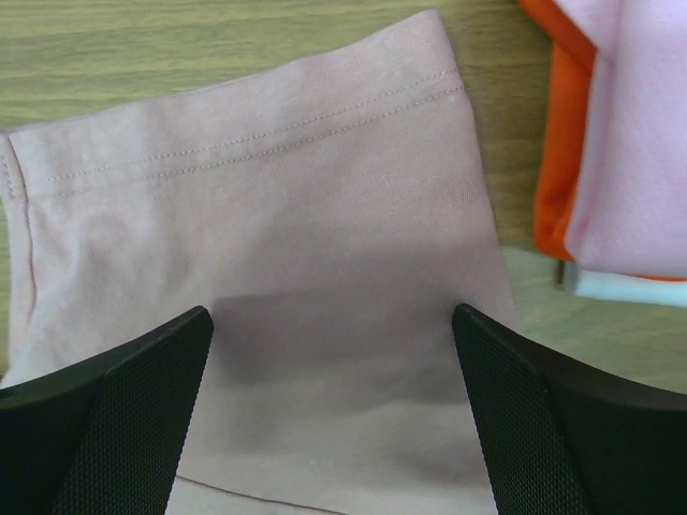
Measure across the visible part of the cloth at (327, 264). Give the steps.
Real size ≈ 18.5 cm
Edges: (11, 268), (504, 262)
Size in the image = sqrt((504 - 11)^2 + (268 - 262)^2) = 493 px
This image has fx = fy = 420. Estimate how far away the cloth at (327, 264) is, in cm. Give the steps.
Depth = focal length * real size / size in the image = 420 * 18.5 / 493 = 15.8 cm
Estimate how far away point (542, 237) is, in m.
0.14
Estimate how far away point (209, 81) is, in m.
0.15
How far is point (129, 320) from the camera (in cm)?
16.0
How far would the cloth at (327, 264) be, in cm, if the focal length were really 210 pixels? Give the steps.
Depth = focal length * real size / size in the image = 210 * 18.5 / 493 = 7.9 cm
